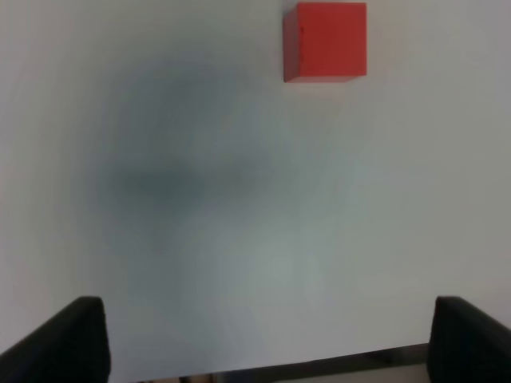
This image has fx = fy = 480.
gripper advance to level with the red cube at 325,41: 19.4 cm.
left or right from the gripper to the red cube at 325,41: Right.
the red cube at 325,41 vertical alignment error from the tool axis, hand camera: Up by 4.7 cm.
